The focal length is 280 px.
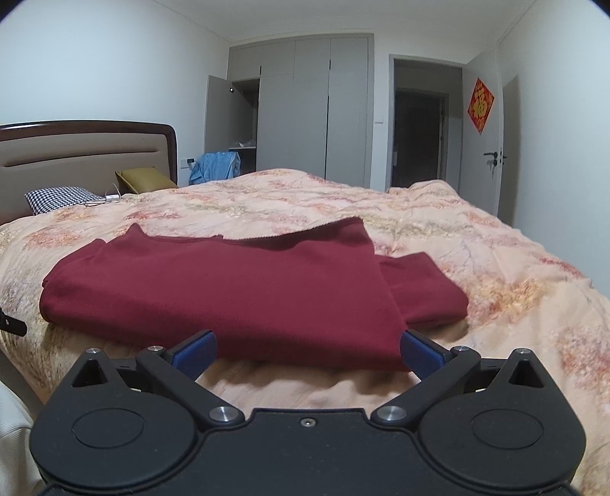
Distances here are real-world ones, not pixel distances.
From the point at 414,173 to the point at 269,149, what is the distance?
221.3cm

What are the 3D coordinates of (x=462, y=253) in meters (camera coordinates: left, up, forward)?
(-0.264, 0.012, 0.445)

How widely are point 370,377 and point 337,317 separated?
0.06 m

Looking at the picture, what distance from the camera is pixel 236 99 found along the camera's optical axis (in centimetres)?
322.1

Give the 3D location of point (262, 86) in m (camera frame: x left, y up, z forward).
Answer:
(0.548, 2.051, 2.884)

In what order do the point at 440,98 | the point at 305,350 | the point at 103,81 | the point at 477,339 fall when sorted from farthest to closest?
the point at 440,98 → the point at 103,81 → the point at 477,339 → the point at 305,350

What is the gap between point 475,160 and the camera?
2266 millimetres

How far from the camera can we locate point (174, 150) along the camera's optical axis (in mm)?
2177

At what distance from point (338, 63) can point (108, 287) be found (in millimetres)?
3263

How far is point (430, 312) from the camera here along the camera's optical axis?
0.807ft

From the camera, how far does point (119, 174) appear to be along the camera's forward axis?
5.239 feet

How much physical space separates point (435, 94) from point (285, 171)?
307.3 cm

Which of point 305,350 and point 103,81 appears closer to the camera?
point 305,350

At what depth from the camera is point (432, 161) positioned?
12.680 ft

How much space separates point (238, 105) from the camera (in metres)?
3.30

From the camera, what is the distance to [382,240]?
525mm

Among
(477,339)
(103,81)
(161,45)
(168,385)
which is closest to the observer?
(168,385)

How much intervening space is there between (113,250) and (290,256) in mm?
259

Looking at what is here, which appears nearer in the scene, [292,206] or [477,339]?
[477,339]

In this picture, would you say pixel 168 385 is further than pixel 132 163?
No

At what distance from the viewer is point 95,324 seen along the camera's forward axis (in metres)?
0.20

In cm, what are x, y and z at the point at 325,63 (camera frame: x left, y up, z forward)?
(-17.3, 218.8, 263.0)

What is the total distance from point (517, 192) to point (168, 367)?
2.83 meters
